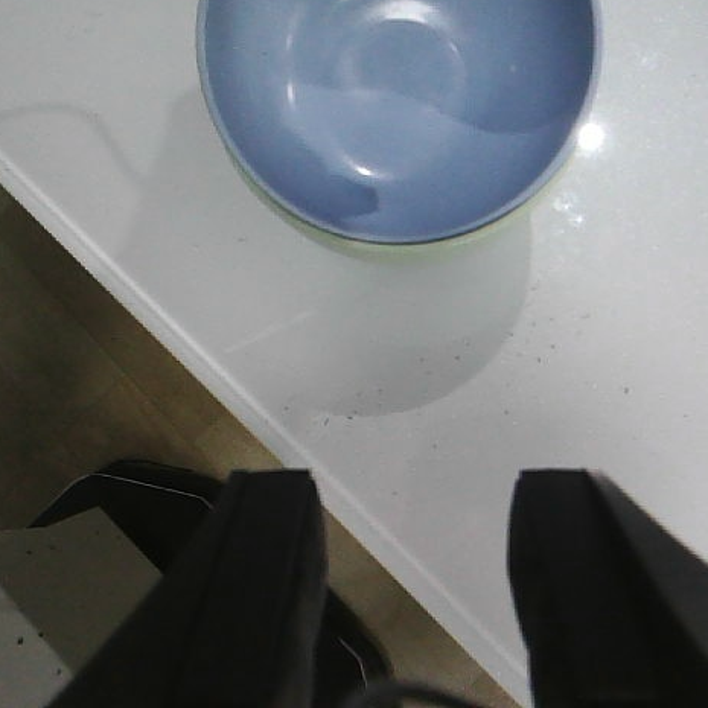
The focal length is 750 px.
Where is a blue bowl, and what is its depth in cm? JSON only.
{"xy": [398, 107], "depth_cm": 31.4}
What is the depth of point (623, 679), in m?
0.077
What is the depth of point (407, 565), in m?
0.278
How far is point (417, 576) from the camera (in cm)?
27.7
